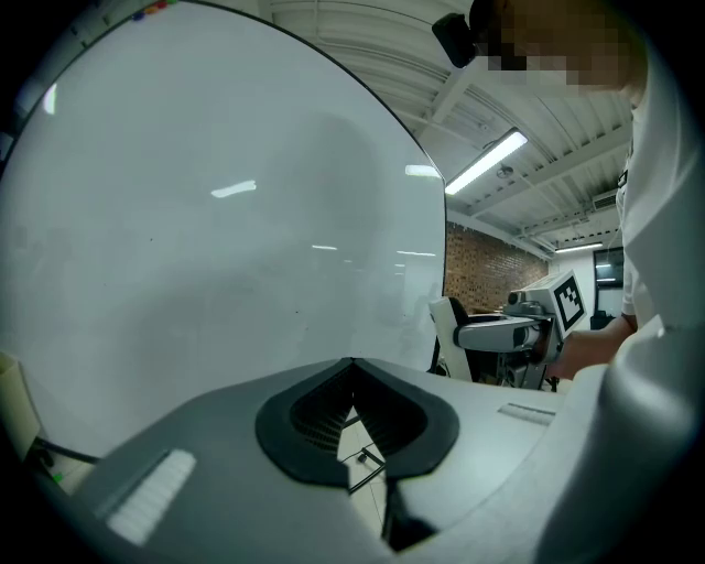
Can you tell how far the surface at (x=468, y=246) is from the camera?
277cm
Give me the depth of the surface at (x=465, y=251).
274cm
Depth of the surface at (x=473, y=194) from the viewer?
245cm
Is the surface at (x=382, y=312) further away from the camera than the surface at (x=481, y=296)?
no
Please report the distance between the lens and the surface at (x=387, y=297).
39cm
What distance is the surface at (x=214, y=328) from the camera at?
16cm
